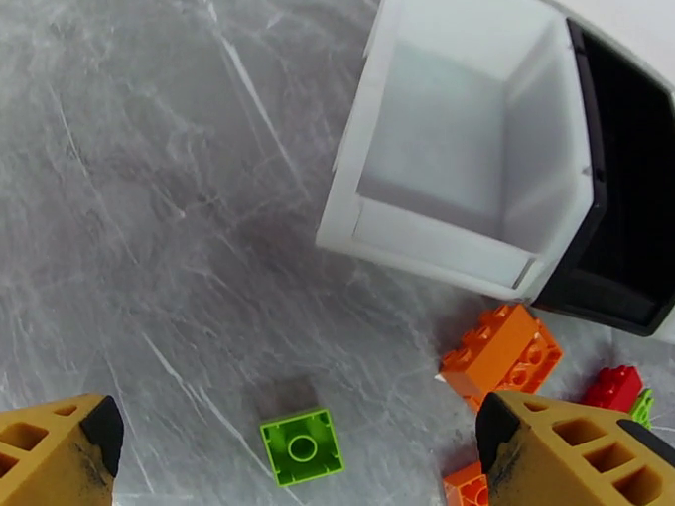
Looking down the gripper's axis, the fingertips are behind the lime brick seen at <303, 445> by 1.8 inches.
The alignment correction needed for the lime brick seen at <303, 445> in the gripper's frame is 0.1 inches left and 3.5 inches down.
